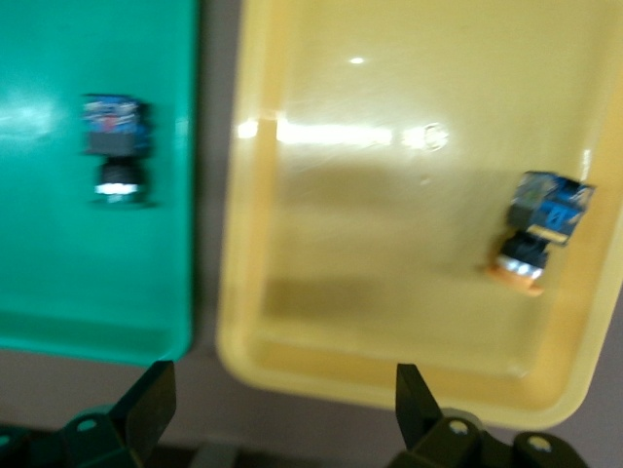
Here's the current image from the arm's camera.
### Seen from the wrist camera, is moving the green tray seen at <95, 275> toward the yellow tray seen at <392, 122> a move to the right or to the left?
right

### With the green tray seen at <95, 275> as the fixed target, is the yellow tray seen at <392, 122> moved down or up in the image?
down

